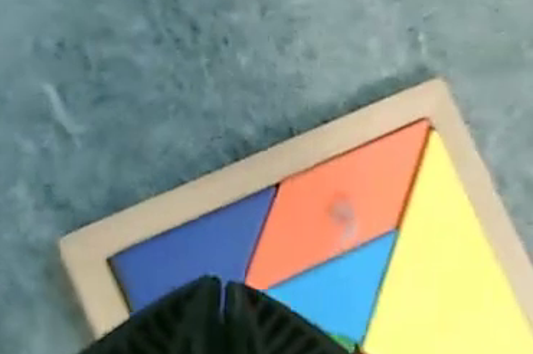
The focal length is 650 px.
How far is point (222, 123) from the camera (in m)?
0.190
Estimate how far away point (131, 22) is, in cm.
18.9
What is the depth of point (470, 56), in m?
0.208
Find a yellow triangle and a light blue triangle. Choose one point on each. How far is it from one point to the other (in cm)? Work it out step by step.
Yellow triangle: at (448, 324), depth: about 18.4 cm
Light blue triangle: at (333, 295), depth: about 17.9 cm
Gap across the image: about 3.4 cm
Depth gap = 18.4 - 17.9 = 0.5 cm
Distance = sqrt(gap across the image^2 + depth gap^2) = sqrt(3.4^2 + 0.5^2) = 3.4 cm
